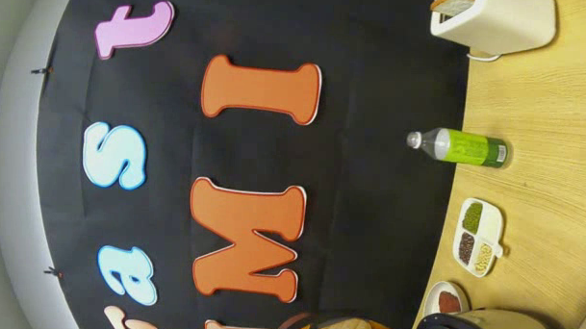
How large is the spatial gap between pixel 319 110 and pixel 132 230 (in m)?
0.658

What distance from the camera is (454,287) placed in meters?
0.580

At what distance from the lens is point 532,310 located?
1.061 feet

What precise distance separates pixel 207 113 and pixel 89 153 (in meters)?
0.412

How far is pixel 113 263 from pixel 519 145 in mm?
1149

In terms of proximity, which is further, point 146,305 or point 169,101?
point 146,305

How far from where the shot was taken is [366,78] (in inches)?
28.10

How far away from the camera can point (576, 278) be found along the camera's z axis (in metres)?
0.250

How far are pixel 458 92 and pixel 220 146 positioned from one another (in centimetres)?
63.1

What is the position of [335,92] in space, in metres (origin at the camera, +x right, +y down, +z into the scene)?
(0.099, -0.198, 0.725)

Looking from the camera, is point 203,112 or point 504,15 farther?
point 203,112

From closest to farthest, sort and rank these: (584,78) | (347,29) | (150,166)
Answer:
(584,78) < (347,29) < (150,166)

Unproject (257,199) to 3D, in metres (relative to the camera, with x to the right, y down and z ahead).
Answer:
(-0.091, 0.099, 0.771)

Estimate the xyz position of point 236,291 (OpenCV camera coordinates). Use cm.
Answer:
(-17.8, 41.9, 82.8)

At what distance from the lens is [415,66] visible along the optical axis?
27.54 inches

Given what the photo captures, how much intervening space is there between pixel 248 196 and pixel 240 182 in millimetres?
47

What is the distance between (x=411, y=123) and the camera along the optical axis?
2.382 ft

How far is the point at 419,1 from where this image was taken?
2.176 ft

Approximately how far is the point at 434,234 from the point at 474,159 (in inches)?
14.96

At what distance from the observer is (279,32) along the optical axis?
705mm

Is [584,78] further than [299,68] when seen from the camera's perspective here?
No

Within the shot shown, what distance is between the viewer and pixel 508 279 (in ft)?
1.367

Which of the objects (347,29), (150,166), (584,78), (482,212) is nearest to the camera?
(584,78)
